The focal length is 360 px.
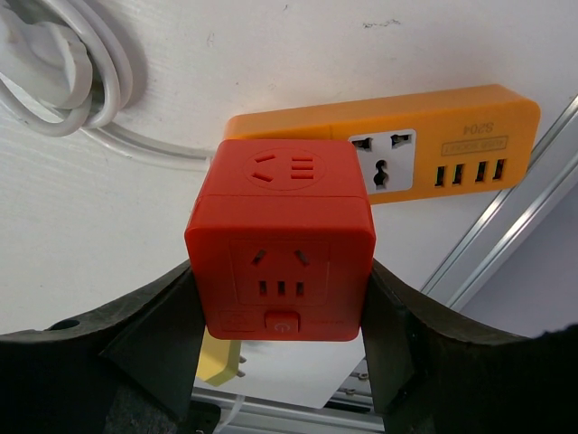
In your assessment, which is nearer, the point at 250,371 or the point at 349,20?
the point at 349,20

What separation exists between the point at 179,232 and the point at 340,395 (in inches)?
10.23

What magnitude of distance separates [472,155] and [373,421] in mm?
338

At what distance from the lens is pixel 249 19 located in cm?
16.9

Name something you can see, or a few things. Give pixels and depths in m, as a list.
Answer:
- orange power strip (452,136): 0.173 m
- red cube plug (280,235): 0.107 m

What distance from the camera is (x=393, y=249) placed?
0.833ft

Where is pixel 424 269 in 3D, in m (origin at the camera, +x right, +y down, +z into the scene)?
(0.096, 0.041, 0.267)

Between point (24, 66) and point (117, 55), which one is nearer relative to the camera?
point (24, 66)

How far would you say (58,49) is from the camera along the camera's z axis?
0.475ft

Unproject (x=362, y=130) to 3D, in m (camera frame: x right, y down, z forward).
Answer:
(0.032, -0.040, 0.170)

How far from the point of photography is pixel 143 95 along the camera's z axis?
0.611 feet

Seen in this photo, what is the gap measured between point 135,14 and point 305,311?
15.6 centimetres

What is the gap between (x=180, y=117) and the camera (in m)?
0.194

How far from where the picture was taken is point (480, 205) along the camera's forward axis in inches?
9.35

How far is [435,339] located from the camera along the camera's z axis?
0.062 metres

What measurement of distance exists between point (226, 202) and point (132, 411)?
0.062 m

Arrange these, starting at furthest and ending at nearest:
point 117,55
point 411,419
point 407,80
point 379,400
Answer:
point 407,80 > point 117,55 > point 379,400 > point 411,419

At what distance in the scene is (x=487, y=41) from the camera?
180mm
